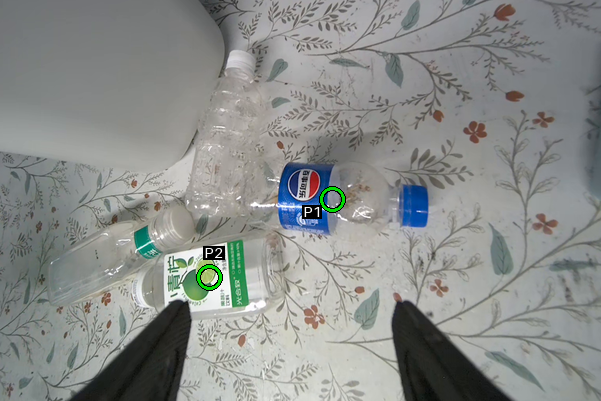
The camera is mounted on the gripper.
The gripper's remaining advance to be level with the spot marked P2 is 4.5 inches.
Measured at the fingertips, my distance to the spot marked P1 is 4.5 inches.
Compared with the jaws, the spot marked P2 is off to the left.
